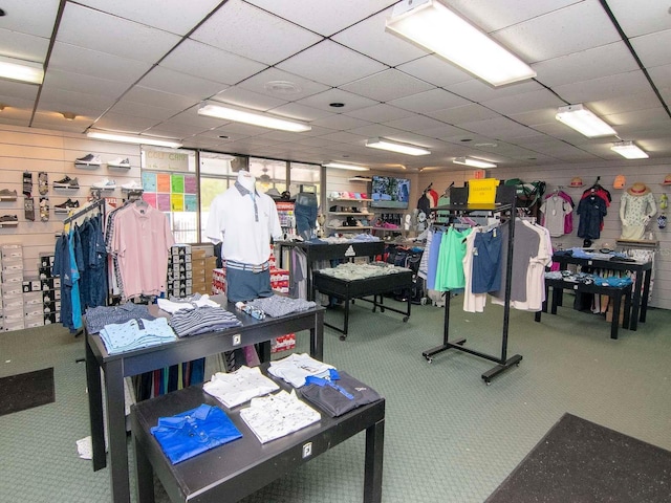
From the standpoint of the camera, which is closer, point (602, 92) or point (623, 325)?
point (602, 92)

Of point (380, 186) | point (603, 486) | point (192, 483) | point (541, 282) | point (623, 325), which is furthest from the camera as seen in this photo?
point (380, 186)

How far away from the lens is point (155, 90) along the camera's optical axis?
3410mm

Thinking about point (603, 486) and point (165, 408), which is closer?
point (165, 408)

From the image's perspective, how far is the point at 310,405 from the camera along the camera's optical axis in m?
1.79

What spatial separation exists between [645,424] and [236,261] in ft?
11.6

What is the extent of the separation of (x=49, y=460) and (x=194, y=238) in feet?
15.8

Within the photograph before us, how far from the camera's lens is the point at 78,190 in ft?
17.7

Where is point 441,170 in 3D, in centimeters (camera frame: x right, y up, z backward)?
(271, 207, -948)

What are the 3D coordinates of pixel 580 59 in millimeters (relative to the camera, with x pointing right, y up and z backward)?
(1692, 1330, -2576)

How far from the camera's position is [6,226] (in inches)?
198

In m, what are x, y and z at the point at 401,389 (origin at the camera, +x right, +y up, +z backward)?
(0.61, -1.29, -3.48)

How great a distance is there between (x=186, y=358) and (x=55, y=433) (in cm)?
163

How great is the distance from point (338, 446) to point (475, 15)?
2.84 meters

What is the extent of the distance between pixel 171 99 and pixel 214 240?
1664 mm

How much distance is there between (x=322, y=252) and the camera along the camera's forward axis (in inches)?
215

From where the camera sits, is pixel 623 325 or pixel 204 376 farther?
pixel 623 325

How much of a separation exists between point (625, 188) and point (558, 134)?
355cm

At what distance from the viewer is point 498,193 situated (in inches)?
148

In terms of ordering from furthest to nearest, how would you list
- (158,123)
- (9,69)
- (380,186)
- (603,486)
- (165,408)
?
(380,186) > (158,123) > (9,69) > (603,486) > (165,408)

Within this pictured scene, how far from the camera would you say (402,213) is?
34.1 feet

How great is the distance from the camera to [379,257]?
7312 mm

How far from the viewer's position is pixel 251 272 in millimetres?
2992
